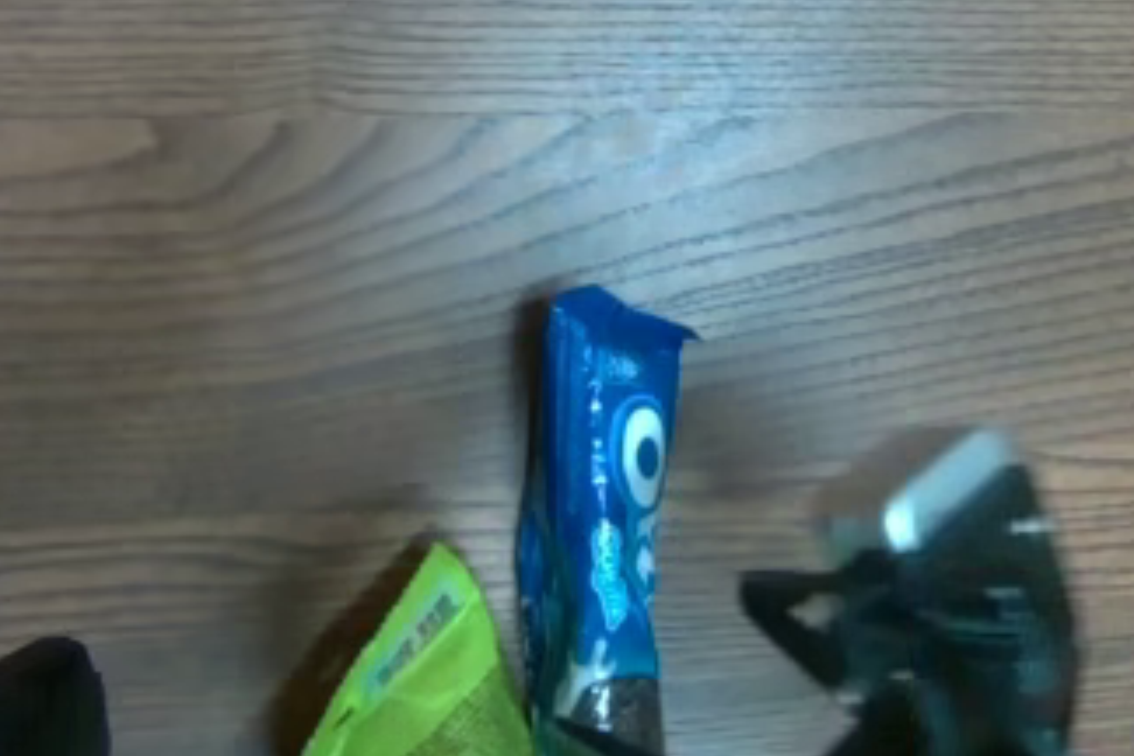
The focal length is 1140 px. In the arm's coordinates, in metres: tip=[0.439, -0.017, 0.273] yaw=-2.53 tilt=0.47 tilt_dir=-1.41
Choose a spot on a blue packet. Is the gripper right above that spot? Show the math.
Blue packet: at (607, 348)
Spot straight below the gripper: (498, 374)
Gap right in the image ≈ 0.029 m
Gap up in the image ≈ 0.012 m
Image right, in the arm's axes = (cos(yaw), sin(yaw)) = (cos(-2.53), sin(-2.53)) = (-0.819, -0.574)
Image up, in the arm's axes = (-sin(yaw), cos(yaw)) = (0.574, -0.819)
Move = gap right * image right + gap up * image up = 0.029 * (-0.819, -0.574) + 0.012 * (0.574, -0.819) = (-0.017, -0.026) m
Target = tip + move = (0.439, -0.017) + (-0.017, -0.026) = (0.422, -0.043) m
Distance to move = sqrt((-0.017)^2 + (-0.026)^2) = 0.031 m
Lined up (within 0.02 m)? 0.031 >= 0.02, so no
